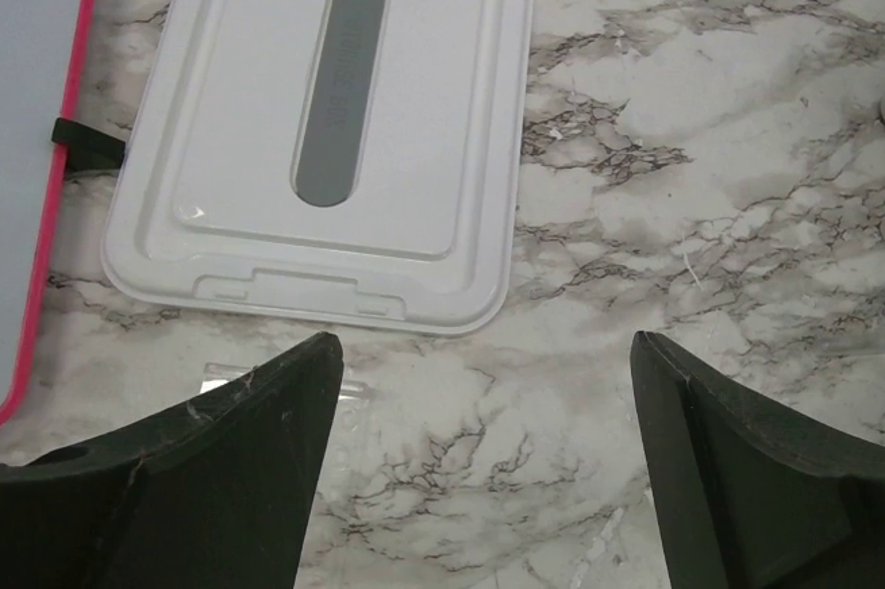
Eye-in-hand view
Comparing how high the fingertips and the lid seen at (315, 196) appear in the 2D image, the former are lower.
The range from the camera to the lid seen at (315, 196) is 12.7 inches.
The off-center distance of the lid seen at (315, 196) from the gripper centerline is 4.0 inches left.
